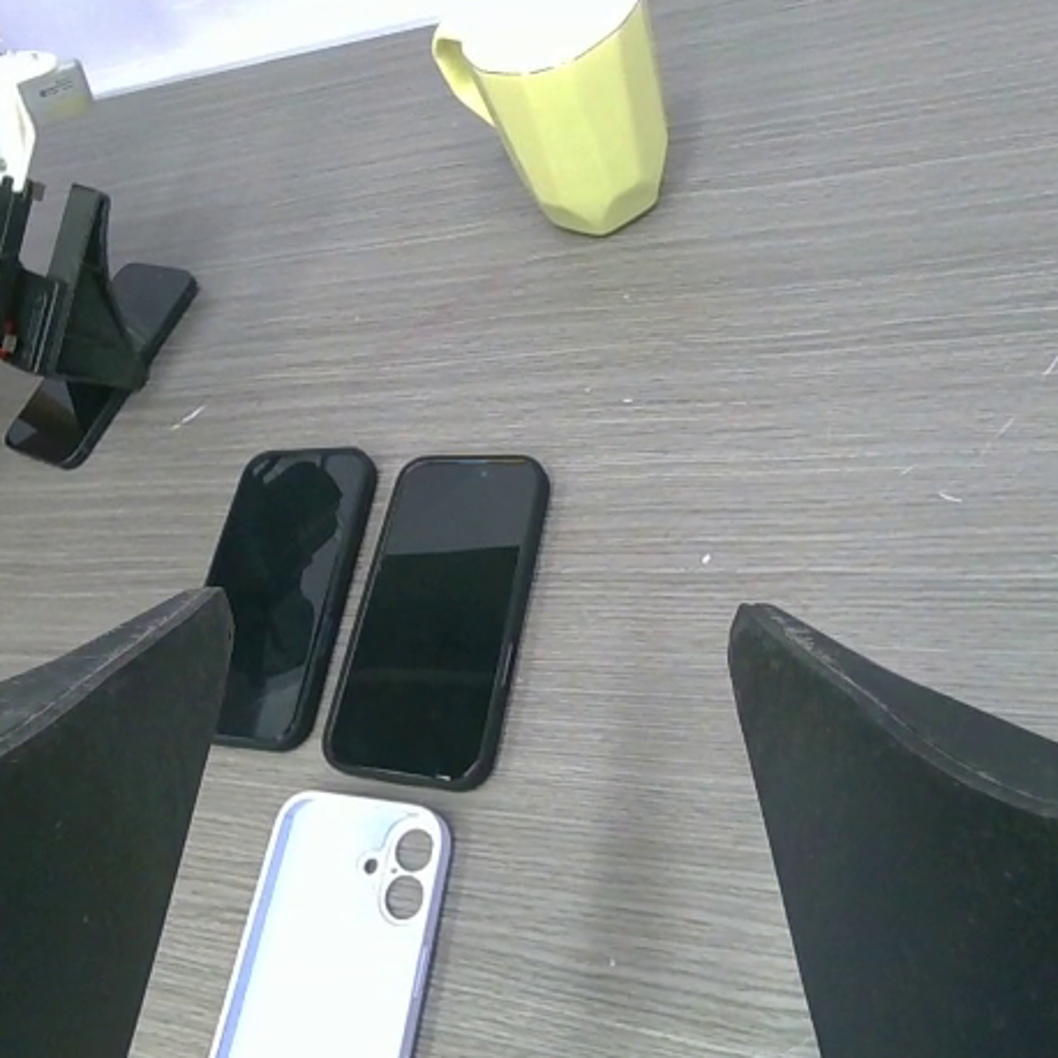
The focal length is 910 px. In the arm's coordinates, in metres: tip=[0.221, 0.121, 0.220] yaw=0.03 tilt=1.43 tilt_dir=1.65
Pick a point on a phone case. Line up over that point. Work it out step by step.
Phone case: pixel (326, 994)
Spot straight below the gripper: (689, 859)
Offset right in the image: about -0.139 m
Offset up in the image: about -0.041 m
Image right, in the arm's axes = (cos(yaw), sin(yaw)) = (cos(0.03), sin(0.03)) = (1.000, 0.030)
Image up, in the arm's axes = (-sin(yaw), cos(yaw)) = (-0.030, 1.000)
Move = offset right * image right + offset up * image up = -0.139 * (1.000, 0.030) + (-0.041) * (-0.030, 1.000) = (-0.138, -0.045) m
Goal = tip + move = (0.221, 0.121) + (-0.138, -0.045) = (0.083, 0.076) m
Length of the move = sqrt((-0.138)^2 + (-0.045)^2) = 0.145 m
Lined up before moving (within 0.02 m)? 0.145 >= 0.02, so no
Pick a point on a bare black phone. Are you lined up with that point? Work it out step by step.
Bare black phone: pixel (428, 668)
Spot straight below the gripper: (689, 859)
Offset right in the image: about -0.098 m
Offset up in the image: about 0.079 m
Image right, in the arm's axes = (cos(yaw), sin(yaw)) = (cos(0.03), sin(0.03)) = (1.000, 0.030)
Image up, in the arm's axes = (-sin(yaw), cos(yaw)) = (-0.030, 1.000)
Move = offset right * image right + offset up * image up = -0.098 * (1.000, 0.030) + 0.079 * (-0.030, 1.000) = (-0.100, 0.076) m
Goal = tip + move = (0.221, 0.121) + (-0.100, 0.076) = (0.121, 0.197) m
Length of the move = sqrt((-0.100)^2 + 0.076^2) = 0.126 m
Lined up (within 0.02 m)? 0.126 >= 0.02, so no
